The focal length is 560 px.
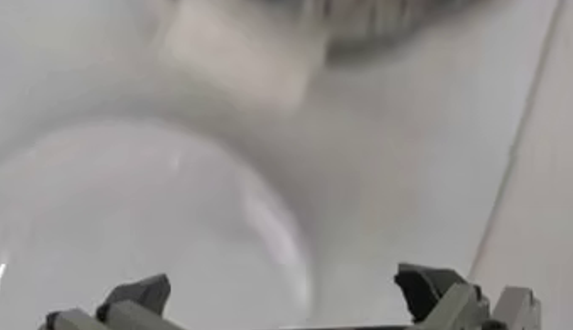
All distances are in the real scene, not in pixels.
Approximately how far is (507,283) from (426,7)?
1.130ft

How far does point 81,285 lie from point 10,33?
8.39 inches

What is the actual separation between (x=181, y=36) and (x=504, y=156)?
1.362 ft

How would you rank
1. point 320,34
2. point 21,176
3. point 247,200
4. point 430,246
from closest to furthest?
point 320,34, point 21,176, point 247,200, point 430,246

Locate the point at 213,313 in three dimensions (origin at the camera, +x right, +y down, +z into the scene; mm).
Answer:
(-65, 130, 489)

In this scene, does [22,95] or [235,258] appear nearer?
[22,95]

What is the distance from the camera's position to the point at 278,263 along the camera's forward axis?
1.647 feet

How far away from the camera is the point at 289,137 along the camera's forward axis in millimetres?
515

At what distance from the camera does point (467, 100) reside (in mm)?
578

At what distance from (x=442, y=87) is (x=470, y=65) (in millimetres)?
42

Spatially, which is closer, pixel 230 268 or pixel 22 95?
pixel 22 95

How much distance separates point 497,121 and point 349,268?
22.2cm

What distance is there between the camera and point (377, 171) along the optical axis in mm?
545

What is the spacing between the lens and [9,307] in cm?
43.5

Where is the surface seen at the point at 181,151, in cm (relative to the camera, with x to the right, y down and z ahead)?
(-9.0, -1.2, 47.1)

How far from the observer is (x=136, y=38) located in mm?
468

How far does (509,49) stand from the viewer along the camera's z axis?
0.59m

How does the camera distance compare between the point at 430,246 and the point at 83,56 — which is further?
the point at 430,246

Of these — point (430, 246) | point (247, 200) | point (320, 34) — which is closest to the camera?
point (320, 34)

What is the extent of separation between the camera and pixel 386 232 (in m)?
0.55

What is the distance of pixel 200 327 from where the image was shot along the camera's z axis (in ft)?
1.59

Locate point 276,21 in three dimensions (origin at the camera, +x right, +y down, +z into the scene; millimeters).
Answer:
(-6, -79, 304)

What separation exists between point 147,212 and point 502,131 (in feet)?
1.22
